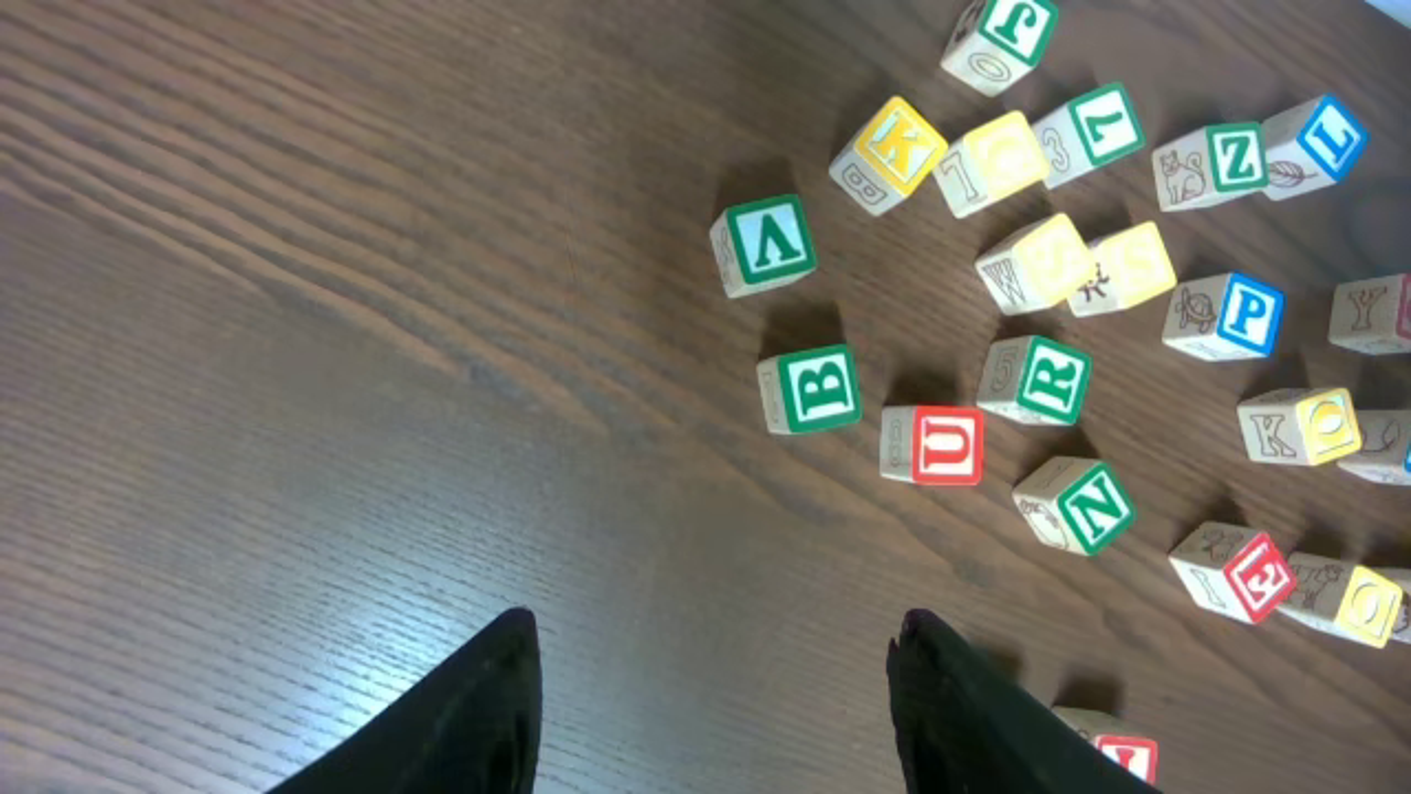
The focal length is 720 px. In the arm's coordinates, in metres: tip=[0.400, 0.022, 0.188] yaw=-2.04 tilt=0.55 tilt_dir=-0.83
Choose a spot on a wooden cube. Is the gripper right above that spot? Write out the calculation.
Wooden cube: at (810, 389)
Going straight down, the gripper lands at: (604, 506)
Offset right in the image ≈ 0.074 m
Offset up in the image ≈ 0.046 m
Image right, in the arm's axes = (cos(yaw), sin(yaw)) = (cos(-2.04), sin(-2.04)) = (-0.452, -0.892)
Image up, in the arm's axes = (-sin(yaw), cos(yaw)) = (0.892, -0.452)
Move = offset right × image right + offset up × image up = 0.074 × (-0.452, -0.892) + 0.046 × (0.892, -0.452) = (0.008, -0.087) m
Target = tip + move = (0.400, 0.022) + (0.008, -0.087) = (0.408, -0.065) m
Length of the move = √(0.008² + (-0.087)²) = 0.087 m
Lined up (within 0.02 m)? 0.087 ≥ 0.02, so no
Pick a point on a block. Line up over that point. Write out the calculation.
Block: at (889, 157)
Going straight down, the gripper lands at: (604, 506)
Offset right in the image ≈ 0.105 m
Offset up in the image ≈ 0.137 m
Image right, in the arm's axes = (cos(yaw), sin(yaw)) = (cos(-2.04), sin(-2.04)) = (-0.452, -0.892)
Image up, in the arm's axes = (-sin(yaw), cos(yaw)) = (0.892, -0.452)
Move = offset right × image right + offset up × image up = 0.105 × (-0.452, -0.892) + 0.137 × (0.892, -0.452) = (0.075, -0.156) m
Target = tip + move = (0.400, 0.022) + (0.075, -0.156) = (0.475, -0.134) m
Length of the move = √(0.075² + (-0.156)²) = 0.173 m
Lined up before the move (within 0.02 m)? 0.173 ≥ 0.02, so no
